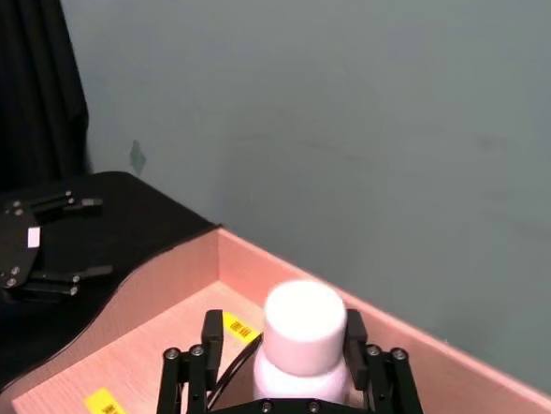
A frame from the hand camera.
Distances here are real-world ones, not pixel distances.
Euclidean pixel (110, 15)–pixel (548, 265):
74 centimetres
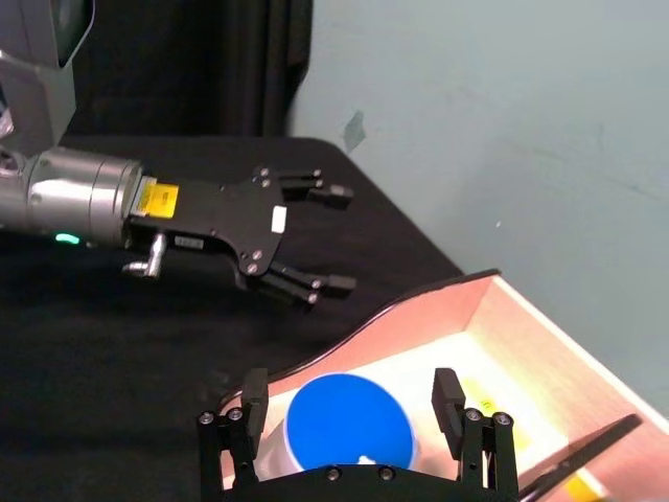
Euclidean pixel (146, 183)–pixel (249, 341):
17 centimetres
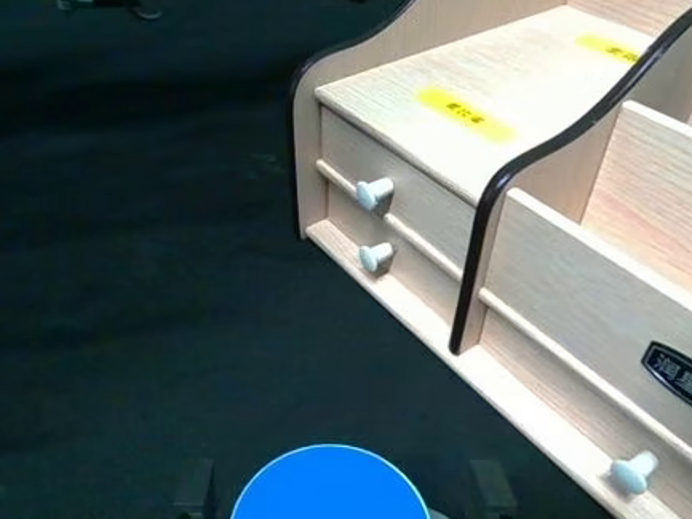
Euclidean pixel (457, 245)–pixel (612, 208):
6 centimetres
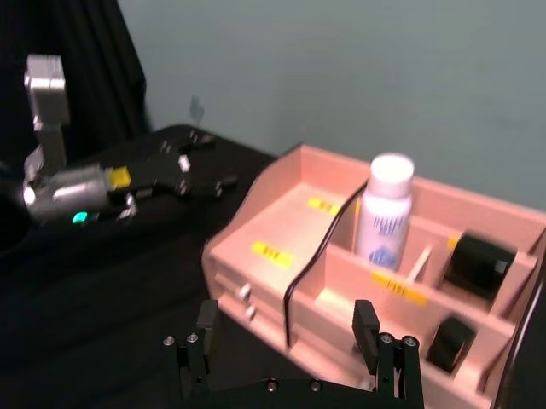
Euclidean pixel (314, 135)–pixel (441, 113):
23 centimetres
